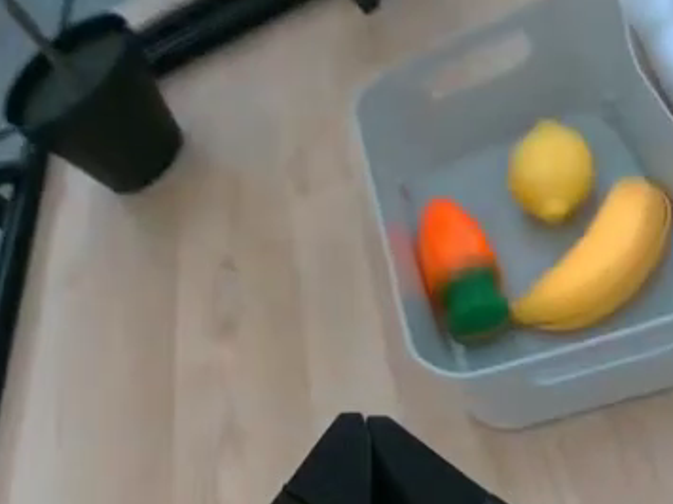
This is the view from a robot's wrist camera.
If this photo were printed and then turned round through a half circle, which side would the round yellow lemon be on, left or right?
Left
If you convert top-origin pixel y to y-up coordinates using y' = height - y, which has the smaller y', the orange carrot or the round yellow lemon?
The orange carrot
To push the yellow banana toward the orange carrot, should I put my hand on the left or right side of the yellow banana, as seen from the camera?
Right
With the camera turned upside down around its lens axis, which side of the orange carrot would the yellow banana be on, right or left?
Left
If objects in the photo were listed from top to bottom, which of the orange carrot or the round yellow lemon would come later?
The orange carrot
